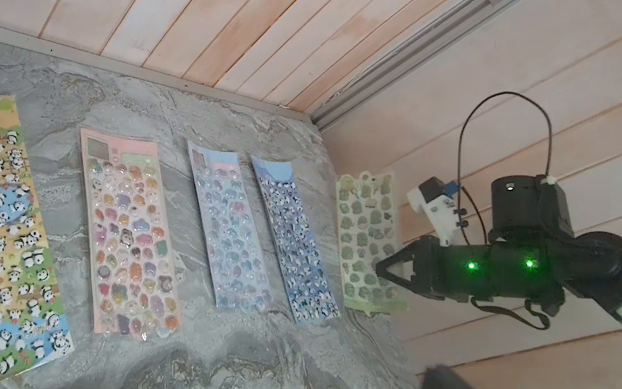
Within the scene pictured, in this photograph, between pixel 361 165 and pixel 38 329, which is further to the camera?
pixel 361 165

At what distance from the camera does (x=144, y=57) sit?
51.2 cm

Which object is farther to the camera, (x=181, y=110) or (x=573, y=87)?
(x=573, y=87)

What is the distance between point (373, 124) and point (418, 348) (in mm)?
356

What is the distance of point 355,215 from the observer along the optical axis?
27.32 inches

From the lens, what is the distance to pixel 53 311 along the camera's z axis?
307 millimetres

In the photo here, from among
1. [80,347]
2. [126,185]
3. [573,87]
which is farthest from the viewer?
[573,87]

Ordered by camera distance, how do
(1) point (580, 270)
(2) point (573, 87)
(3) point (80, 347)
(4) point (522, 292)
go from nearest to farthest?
(3) point (80, 347), (1) point (580, 270), (4) point (522, 292), (2) point (573, 87)

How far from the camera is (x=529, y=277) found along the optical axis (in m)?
0.530

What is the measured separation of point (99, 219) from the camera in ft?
1.210

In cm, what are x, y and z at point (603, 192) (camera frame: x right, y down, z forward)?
(36.3, -1.0, 66.7)

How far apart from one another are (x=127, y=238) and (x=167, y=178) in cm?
9.3

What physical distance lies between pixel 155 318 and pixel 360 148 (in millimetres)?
533

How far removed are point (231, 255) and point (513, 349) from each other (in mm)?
451

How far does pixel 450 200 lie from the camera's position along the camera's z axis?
61.2 centimetres

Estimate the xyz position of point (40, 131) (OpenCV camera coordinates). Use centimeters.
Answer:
(-25.2, -5.3, 35.2)

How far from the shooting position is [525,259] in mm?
532

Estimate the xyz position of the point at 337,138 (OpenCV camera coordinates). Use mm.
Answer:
(40, -103, 853)

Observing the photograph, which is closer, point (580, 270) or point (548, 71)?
point (580, 270)

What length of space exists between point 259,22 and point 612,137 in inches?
18.83

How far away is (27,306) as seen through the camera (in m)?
0.296

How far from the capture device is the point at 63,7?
39.4 cm

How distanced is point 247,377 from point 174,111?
0.295 metres
